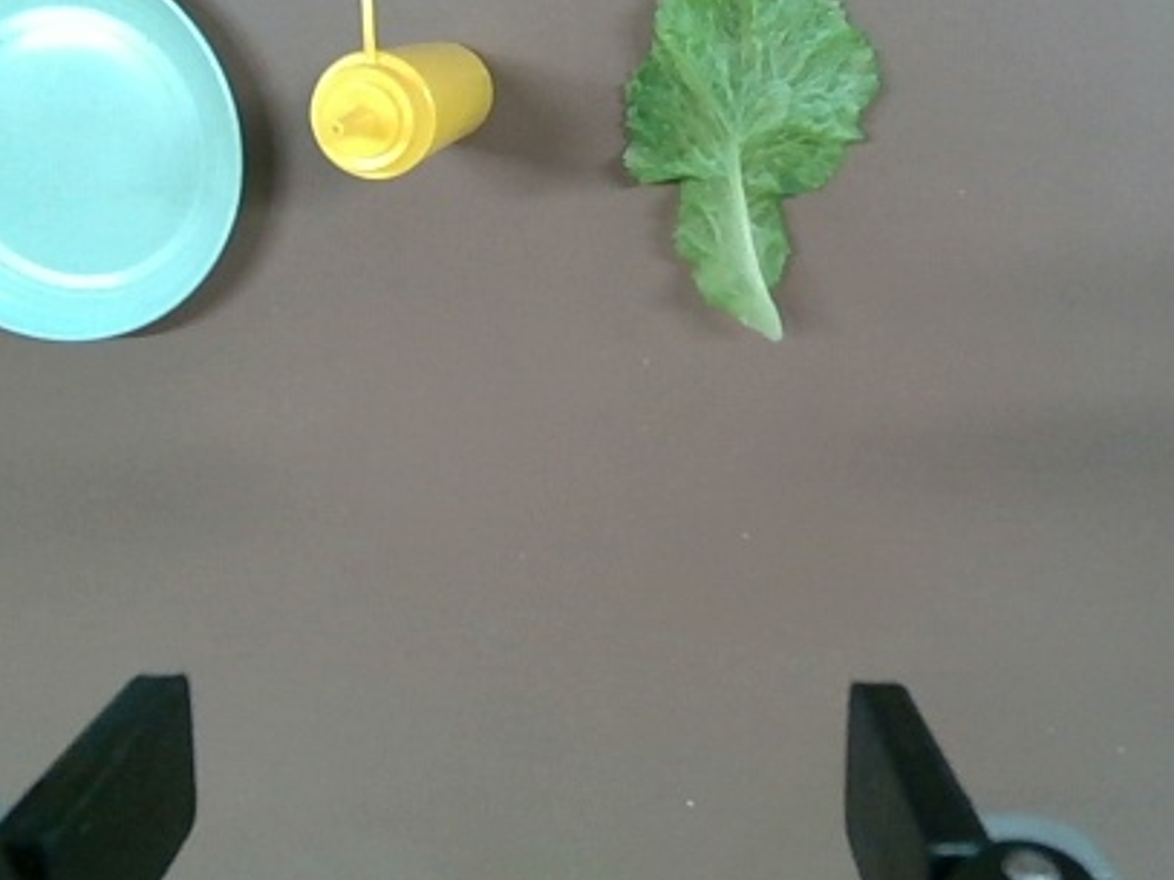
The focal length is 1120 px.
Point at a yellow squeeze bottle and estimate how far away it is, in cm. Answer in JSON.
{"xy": [399, 113], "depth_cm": 40.4}
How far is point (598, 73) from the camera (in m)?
0.544
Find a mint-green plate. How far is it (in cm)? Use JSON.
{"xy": [53, 139], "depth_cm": 56.4}
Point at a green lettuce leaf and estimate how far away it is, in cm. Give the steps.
Location: (748, 113)
Edges: (626, 96), (829, 178)
Span in the image = sqrt((829 - 626)^2 + (178 - 96)^2) = 219 px
True span: about 10.7 cm
Distance = focal length * true span / span in the image = 1120 * 10.7 / 219 = 54.7 cm
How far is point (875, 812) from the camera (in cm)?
13.2
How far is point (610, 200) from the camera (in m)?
0.558
